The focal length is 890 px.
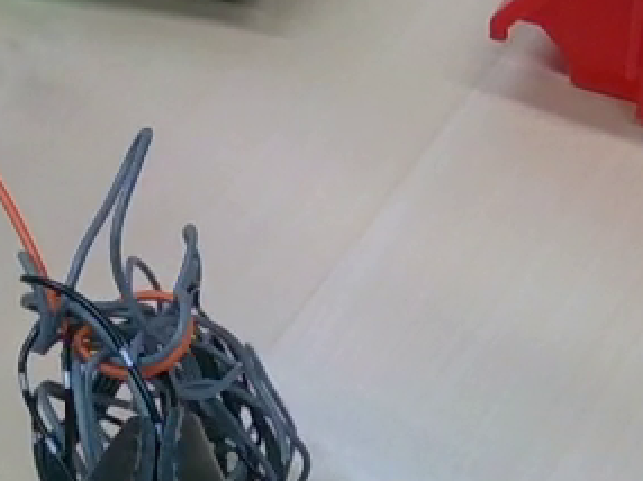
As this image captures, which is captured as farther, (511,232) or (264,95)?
(264,95)

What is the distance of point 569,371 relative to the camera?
27.4cm

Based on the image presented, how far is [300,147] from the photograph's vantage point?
1.123ft

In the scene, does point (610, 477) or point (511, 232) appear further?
point (511, 232)

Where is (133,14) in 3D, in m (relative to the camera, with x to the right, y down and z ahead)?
(-0.085, -0.102, 0.405)

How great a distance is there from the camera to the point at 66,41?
1.328 ft

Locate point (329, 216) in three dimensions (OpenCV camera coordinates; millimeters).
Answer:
(2, -8, 322)

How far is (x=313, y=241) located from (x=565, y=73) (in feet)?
0.353

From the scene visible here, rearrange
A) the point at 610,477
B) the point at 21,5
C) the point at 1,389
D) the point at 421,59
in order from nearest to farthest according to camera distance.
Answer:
the point at 610,477 → the point at 1,389 → the point at 421,59 → the point at 21,5

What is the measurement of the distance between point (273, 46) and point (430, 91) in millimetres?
72

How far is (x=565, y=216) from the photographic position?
0.994 feet

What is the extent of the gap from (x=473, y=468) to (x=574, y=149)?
117 mm

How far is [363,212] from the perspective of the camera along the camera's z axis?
0.320 meters

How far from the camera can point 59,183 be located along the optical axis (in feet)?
1.176

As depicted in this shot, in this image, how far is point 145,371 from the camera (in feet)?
0.534

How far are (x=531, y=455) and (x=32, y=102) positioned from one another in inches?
10.18

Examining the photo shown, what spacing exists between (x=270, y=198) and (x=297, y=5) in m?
0.098

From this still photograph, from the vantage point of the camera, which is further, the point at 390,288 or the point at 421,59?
the point at 421,59

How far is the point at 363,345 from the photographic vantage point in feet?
0.957

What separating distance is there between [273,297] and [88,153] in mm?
112

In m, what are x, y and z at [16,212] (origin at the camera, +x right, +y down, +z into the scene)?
(-0.125, -0.012, 0.354)

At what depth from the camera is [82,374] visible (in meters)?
0.162

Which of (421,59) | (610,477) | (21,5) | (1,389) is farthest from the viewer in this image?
(21,5)
